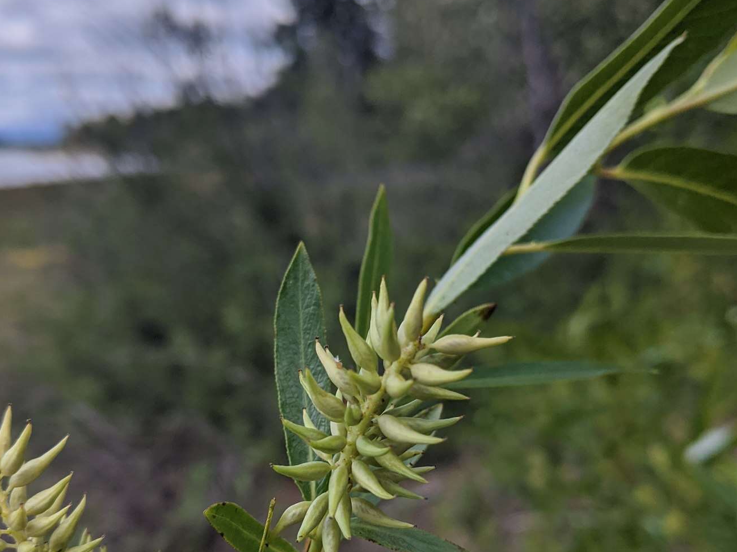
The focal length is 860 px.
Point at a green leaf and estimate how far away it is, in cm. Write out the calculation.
Position in the image: (544, 189)
Endpoints: (430, 311), (674, 42)
Span in pixels = √((674 - 430)² + (311 - 42)²) = 363 px
Real span ≈ 4.5 cm
Distance = focal length × real span / span in pixels = 860 × 4.5 / 363 = 10.7 cm
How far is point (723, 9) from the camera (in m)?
0.11
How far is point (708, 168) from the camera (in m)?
0.11
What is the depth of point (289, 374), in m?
0.11
